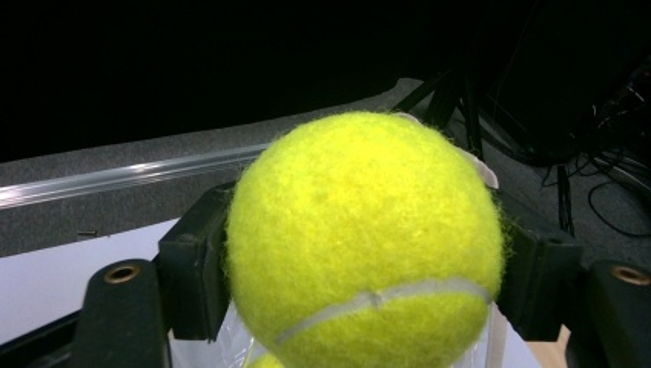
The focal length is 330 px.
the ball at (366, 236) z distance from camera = 6.0 centimeters
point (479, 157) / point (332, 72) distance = 67.3 centimeters
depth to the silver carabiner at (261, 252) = not found
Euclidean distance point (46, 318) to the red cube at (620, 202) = not in this picture
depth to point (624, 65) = 109.2 centimeters
